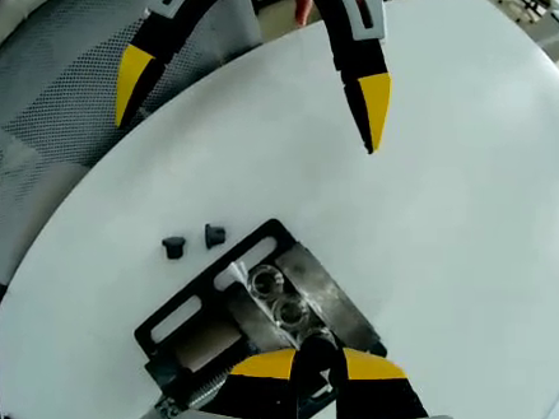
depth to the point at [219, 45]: 0.246 m
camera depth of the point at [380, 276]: 0.195 m
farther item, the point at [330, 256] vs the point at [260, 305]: the point at [330, 256]
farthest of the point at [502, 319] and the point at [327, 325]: the point at [502, 319]
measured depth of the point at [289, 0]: 1.235 m
